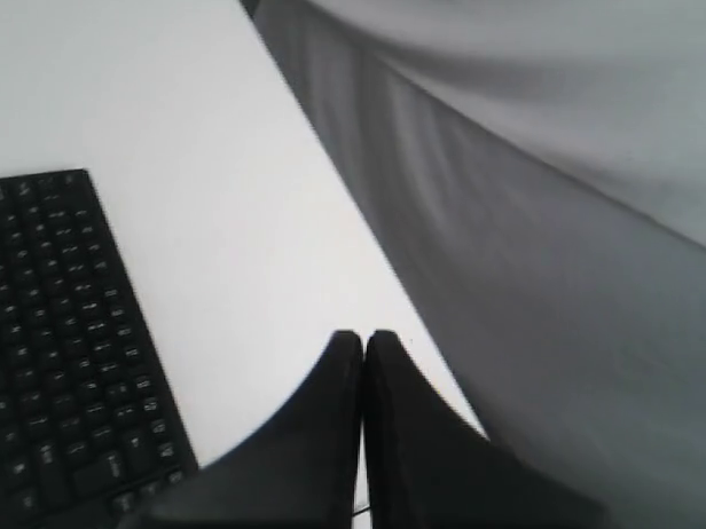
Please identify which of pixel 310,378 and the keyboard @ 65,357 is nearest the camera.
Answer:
pixel 310,378
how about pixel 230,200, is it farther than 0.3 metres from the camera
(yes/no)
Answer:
yes
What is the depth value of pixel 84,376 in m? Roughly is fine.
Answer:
around 0.45 metres
